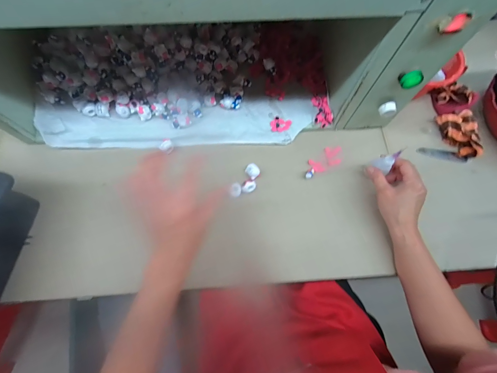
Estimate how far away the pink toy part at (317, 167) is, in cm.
45.5
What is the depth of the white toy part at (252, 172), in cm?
43.6
